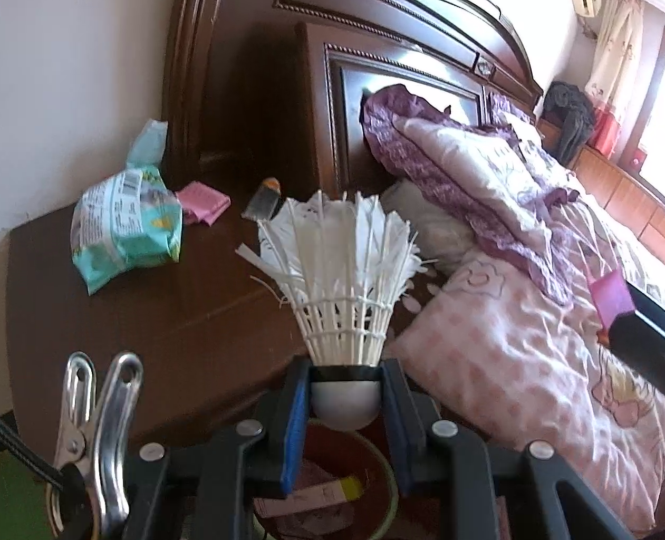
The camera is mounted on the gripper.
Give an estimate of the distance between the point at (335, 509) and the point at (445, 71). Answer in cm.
I get 103.2 centimeters.
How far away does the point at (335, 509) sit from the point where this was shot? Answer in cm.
48.9 centimeters, roughly.
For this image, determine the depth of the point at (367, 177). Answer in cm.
Estimated at 55.9 centimeters.
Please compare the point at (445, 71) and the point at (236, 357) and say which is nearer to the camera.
The point at (236, 357) is nearer the lens.
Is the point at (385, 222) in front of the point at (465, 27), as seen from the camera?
Yes
